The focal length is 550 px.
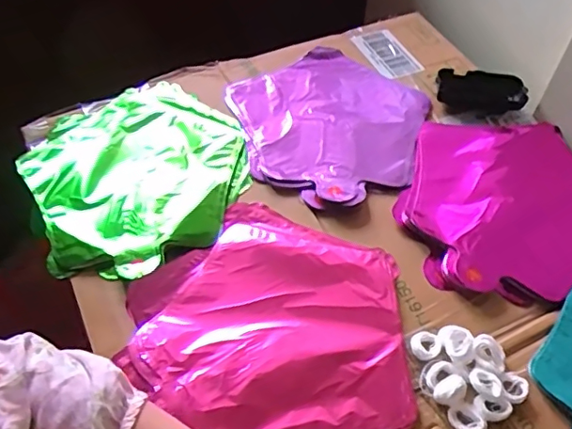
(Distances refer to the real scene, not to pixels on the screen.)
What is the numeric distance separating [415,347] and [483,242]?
144 mm

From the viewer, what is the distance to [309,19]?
1.327m

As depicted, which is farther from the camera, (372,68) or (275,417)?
(372,68)

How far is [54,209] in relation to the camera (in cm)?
57.5

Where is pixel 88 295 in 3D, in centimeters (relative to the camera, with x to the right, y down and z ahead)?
(-19.1, 7.9, 52.9)

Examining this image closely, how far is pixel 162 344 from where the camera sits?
0.482 metres

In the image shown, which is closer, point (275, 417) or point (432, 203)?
point (275, 417)

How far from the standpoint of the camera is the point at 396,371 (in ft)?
1.564

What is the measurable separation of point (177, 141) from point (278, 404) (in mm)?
327

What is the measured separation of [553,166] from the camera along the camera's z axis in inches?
25.75

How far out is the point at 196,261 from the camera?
1.788ft

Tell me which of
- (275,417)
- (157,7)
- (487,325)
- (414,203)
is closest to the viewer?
(275,417)

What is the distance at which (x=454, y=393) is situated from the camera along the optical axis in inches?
17.99

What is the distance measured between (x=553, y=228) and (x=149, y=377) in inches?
17.19

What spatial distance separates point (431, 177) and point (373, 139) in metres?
0.081

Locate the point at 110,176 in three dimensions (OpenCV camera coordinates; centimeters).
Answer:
(-19.5, -4.2, 60.9)

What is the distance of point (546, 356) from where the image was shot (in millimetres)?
493

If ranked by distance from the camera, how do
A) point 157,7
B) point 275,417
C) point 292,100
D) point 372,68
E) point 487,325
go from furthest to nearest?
point 157,7 > point 372,68 > point 292,100 > point 487,325 > point 275,417

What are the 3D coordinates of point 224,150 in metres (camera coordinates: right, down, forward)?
(-0.070, -0.073, 0.629)

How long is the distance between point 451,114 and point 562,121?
13.2 cm

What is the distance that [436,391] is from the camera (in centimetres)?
46.2

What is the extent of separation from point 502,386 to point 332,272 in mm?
178

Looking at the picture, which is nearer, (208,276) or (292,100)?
(208,276)
